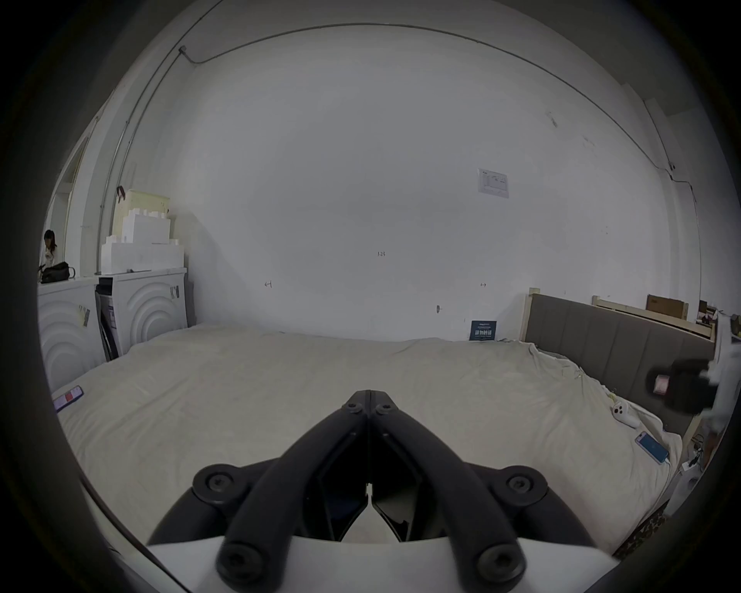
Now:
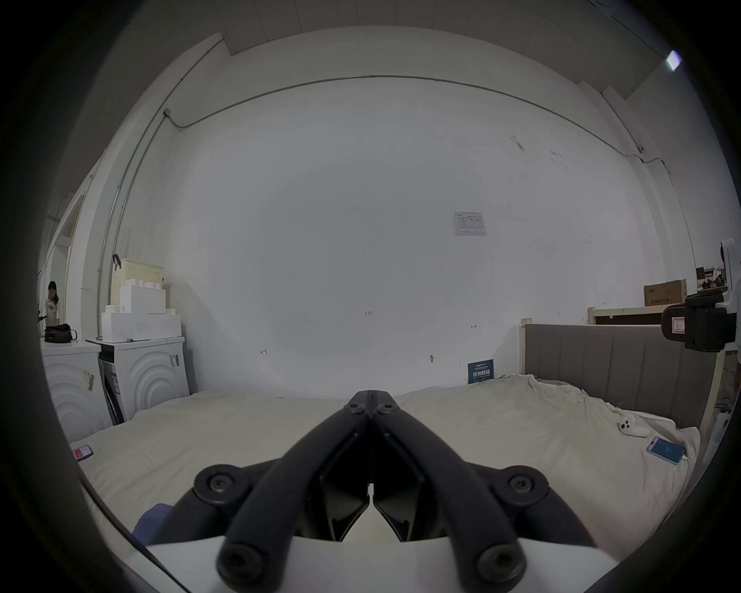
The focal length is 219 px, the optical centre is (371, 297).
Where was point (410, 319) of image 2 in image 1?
[422, 265]
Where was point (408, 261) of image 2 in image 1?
[428, 208]
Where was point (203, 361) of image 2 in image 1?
[204, 293]
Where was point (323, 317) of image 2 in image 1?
[334, 252]
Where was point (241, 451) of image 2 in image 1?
[239, 383]
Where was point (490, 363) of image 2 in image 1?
[493, 324]
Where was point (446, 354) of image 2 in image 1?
[452, 308]
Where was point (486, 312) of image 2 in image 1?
[497, 273]
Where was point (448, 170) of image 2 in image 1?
[479, 127]
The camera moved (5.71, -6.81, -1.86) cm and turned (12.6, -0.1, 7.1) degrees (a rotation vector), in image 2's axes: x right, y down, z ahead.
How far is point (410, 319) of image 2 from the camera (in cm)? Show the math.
Match in image 1: (422, 265)
Lens distortion: small
Without the rotation = (422, 265) rotated by (-12.6, 0.1, -7.1) degrees = (421, 307)
Disparity in y = 307 − 319 = -12 px
Pixels from centre = 307 − 297 = 10 px
Depth = (focal length × move down − pixels from centre × move ahead) ÷ disparity = (219 × (-6.81) − 10 × (-1.86)) ÷ (-12) = (-1491.39 − (-18.6)) ÷ (-12) = -1472.79 ÷ (-12) = 122.7 cm
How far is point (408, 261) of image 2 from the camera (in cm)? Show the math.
Match in image 1: (428, 208)
Lens distortion: small
Without the rotation = (428, 208) rotated by (-12.6, 0.1, -7.1) degrees = (417, 254)
Disparity in x = 417 − 408 = 9 px, too small to triangulate
Depth by eye ≈ 123.0 cm
